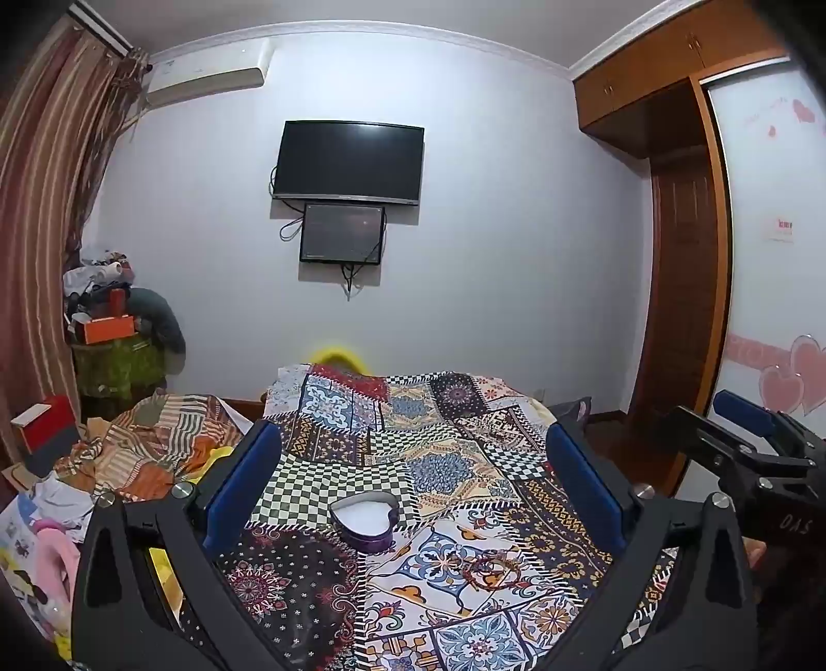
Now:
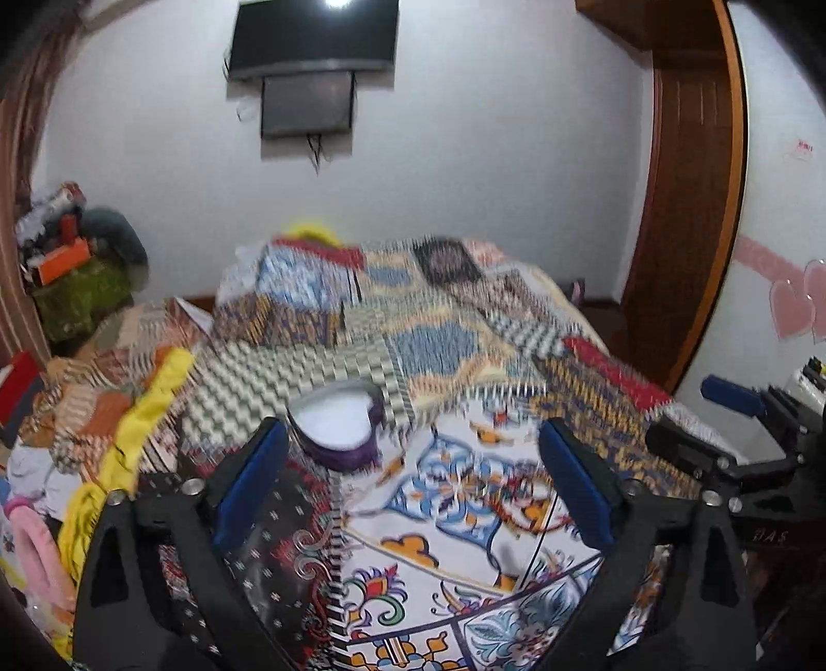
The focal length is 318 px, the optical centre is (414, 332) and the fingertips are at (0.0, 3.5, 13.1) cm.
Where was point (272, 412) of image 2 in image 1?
[317, 509]
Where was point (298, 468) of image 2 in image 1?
[336, 548]
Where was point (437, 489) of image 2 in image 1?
[430, 563]
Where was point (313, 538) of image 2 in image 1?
[345, 588]
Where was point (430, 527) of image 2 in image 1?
[423, 583]
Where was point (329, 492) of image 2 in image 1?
[357, 563]
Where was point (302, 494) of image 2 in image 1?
[339, 563]
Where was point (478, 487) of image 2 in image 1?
[457, 563]
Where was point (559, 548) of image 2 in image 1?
[501, 598]
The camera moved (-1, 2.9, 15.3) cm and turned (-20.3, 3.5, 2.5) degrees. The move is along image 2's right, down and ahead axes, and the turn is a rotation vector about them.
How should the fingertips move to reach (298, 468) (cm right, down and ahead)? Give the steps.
Match in image 1: (336, 548)
Lens distortion: too large to triangulate
Estimated depth ≈ 26.3 cm
Right of the camera ≈ -10.8 cm
Down from the camera ≈ 12.7 cm
Offset = (right, down, depth) − fingertips = (-10.8, 12.7, 26.3) − (0.0, 3.5, 13.1) = (-10.8, 9.2, 13.2) cm
Between the fingers? no
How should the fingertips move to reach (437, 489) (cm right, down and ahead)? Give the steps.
Match in image 1: (430, 563)
Lens distortion: too large to triangulate
Estimated depth ≈ 21.5 cm
Right of the camera ≈ 1.7 cm
Down from the camera ≈ 11.6 cm
Offset = (right, down, depth) − fingertips = (1.7, 11.6, 21.5) − (0.0, 3.5, 13.1) = (1.7, 8.1, 8.4) cm
Between the fingers? no
